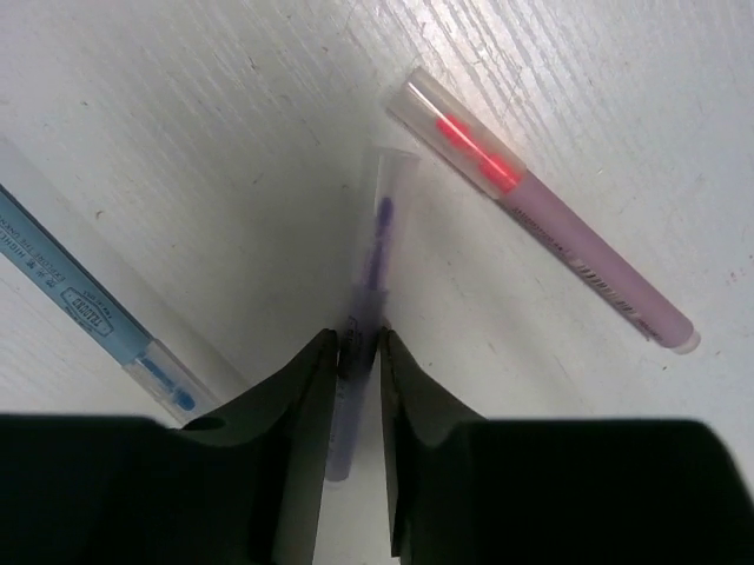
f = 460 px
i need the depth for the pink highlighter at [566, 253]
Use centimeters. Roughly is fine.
Roughly 14 centimeters
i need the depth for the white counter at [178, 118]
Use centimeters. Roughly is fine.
Roughly 12 centimeters
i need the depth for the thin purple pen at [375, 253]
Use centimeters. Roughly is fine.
Roughly 14 centimeters
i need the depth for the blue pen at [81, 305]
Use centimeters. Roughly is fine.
Roughly 14 centimeters
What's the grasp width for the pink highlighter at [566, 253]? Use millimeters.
Roughly 13 millimeters
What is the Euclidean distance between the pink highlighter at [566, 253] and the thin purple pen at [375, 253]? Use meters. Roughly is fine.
Roughly 0.06 meters
